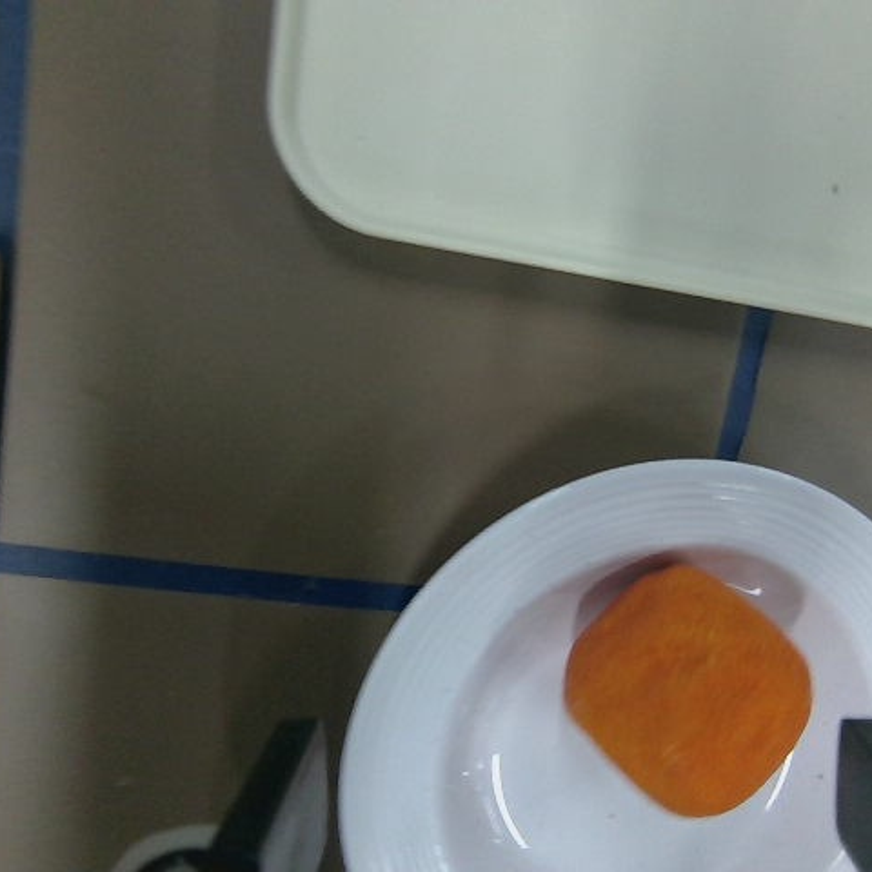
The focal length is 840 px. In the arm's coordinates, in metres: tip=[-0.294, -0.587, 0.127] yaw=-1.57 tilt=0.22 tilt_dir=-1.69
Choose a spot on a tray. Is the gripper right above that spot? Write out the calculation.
Tray: pixel (863, 162)
Where the gripper would land: (476, 579)
Gap right in the picture ≈ 0.146 m
Gap up in the picture ≈ 0.132 m
Picture right, in the arm's axes = (cos(yaw), sin(yaw)) = (cos(-1.57), sin(-1.57)) = (0.001, -1.000)
Picture up, in the arm's axes = (-sin(yaw), cos(yaw)) = (1.000, 0.001)
Move = gap right × picture right + gap up × picture up = 0.146 × (0.001, -1.000) + 0.132 × (1.000, 0.001) = (0.132, -0.146) m
New position = tip + move = (-0.294, -0.587) + (0.132, -0.146) = (-0.162, -0.733) m
Length of the move = √(0.132² + (-0.146)²) = 0.197 m
Lined up (within 0.02 m)? 0.197 ≥ 0.02, so no
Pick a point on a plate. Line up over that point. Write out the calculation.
Plate: pixel (473, 772)
Where the gripper would land: (476, 579)
Gap right in the picture ≈ 0.000 m
Gap up in the picture ≈ -0.073 m
Picture right, in the arm's axes = (cos(yaw), sin(yaw)) = (cos(-1.57), sin(-1.57)) = (0.001, -1.000)
Picture up, in the arm's axes = (-sin(yaw), cos(yaw)) = (1.000, 0.001)
Move = gap right × picture right + gap up × picture up = 0.000 × (0.001, -1.000) + (-0.073) × (1.000, 0.001) = (-0.073, 0.000) m
New position = tip + move = (-0.294, -0.587) + (-0.073, 0.000) = (-0.367, -0.587) m
Length of the move = √((-0.073)² + 0.000²) = 0.073 m
Lined up already (within 0.02 m)? 0.073 ≥ 0.02, so no
